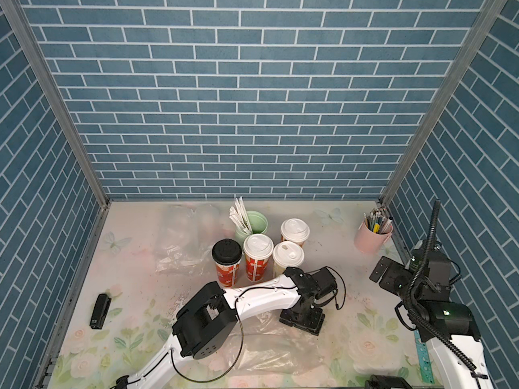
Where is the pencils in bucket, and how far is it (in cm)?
(379, 221), 96.6 cm
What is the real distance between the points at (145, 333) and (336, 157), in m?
0.902
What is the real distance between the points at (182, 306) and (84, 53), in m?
0.790
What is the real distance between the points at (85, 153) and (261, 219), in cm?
68.7
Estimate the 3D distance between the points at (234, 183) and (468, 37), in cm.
82.6
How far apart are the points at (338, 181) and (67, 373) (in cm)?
112.9
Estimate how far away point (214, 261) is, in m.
0.856
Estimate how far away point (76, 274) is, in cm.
106.1
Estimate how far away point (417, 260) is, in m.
0.559
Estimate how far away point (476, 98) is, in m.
0.814
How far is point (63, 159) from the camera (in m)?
0.994
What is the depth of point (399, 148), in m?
1.074
